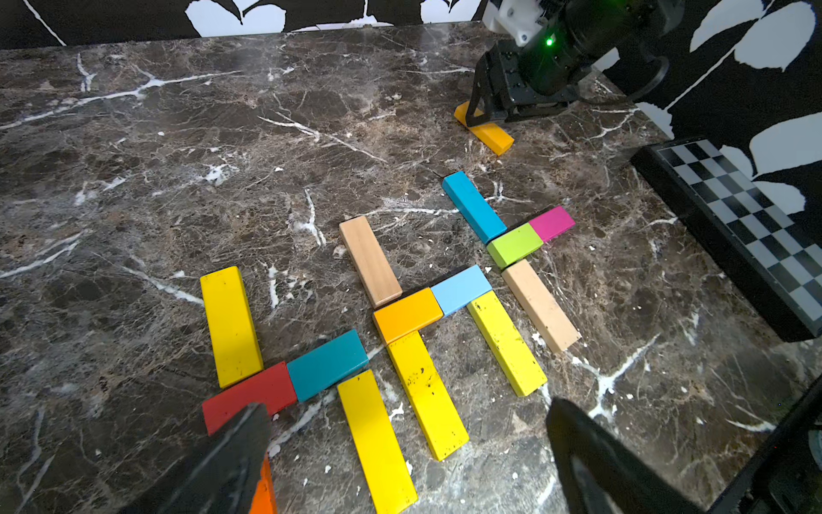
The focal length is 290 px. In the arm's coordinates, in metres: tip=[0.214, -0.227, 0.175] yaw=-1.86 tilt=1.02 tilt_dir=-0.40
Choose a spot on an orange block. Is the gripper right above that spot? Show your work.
Orange block: at (263, 498)
Spot straight below the gripper: (368, 425)
Error right in the picture ≈ -0.066 m
Error up in the picture ≈ -0.040 m
Picture right, in the arm's axes = (cos(yaw), sin(yaw)) = (cos(-1.86), sin(-1.86)) = (-0.285, -0.958)
Picture up, in the arm's axes = (-sin(yaw), cos(yaw)) = (0.958, -0.285)
Move = error right × picture right + error up × picture up = -0.066 × (-0.285, -0.958) + (-0.040) × (0.958, -0.285) = (-0.020, 0.075) m
Goal = tip + move = (0.214, -0.227) + (-0.020, 0.075) = (0.194, -0.152) m
Distance to move = √((-0.020)² + 0.075²) = 0.078 m
Lined up (within 0.02 m)? 0.078 ≥ 0.02, so no
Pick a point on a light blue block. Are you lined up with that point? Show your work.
Light blue block: at (466, 286)
Spot straight below the gripper: (368, 425)
Error right in the picture ≈ 0.091 m
Error up in the picture ≈ 0.115 m
Picture right, in the arm's axes = (cos(yaw), sin(yaw)) = (cos(-1.86), sin(-1.86)) = (-0.285, -0.958)
Picture up, in the arm's axes = (-sin(yaw), cos(yaw)) = (0.958, -0.285)
Move = error right × picture right + error up × picture up = 0.091 × (-0.285, -0.958) + 0.115 × (0.958, -0.285) = (0.084, -0.120) m
Goal = tip + move = (0.214, -0.227) + (0.084, -0.120) = (0.298, -0.347) m
Distance to move = √(0.084² + (-0.120)²) = 0.146 m
Lined up (within 0.02 m)? 0.146 ≥ 0.02, so no
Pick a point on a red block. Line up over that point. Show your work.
Red block: at (266, 388)
Spot straight below the gripper: (368, 425)
Error right in the picture ≈ -0.079 m
Error up in the picture ≈ 0.022 m
Picture right, in the arm's axes = (cos(yaw), sin(yaw)) = (cos(-1.86), sin(-1.86)) = (-0.285, -0.958)
Picture up, in the arm's axes = (-sin(yaw), cos(yaw)) = (0.958, -0.285)
Move = error right × picture right + error up × picture up = -0.079 × (-0.285, -0.958) + 0.022 × (0.958, -0.285) = (0.044, 0.069) m
Goal = tip + move = (0.214, -0.227) + (0.044, 0.069) = (0.258, -0.158) m
Distance to move = √(0.044² + 0.069²) = 0.082 m
Lined up already (within 0.02 m)? 0.082 ≥ 0.02, so no
